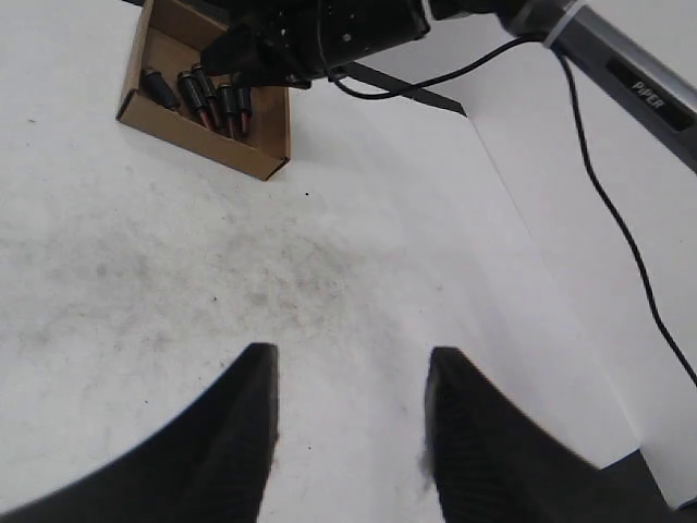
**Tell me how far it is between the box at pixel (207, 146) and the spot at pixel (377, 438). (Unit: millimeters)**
301 millimeters

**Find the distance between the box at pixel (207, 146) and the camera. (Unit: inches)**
19.5 inches

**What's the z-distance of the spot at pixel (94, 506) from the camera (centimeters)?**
5.9 centimeters

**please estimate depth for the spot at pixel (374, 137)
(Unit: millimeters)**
729 millimeters

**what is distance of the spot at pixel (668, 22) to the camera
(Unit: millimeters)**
723 millimeters

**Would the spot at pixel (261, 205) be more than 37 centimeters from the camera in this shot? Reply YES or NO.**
YES

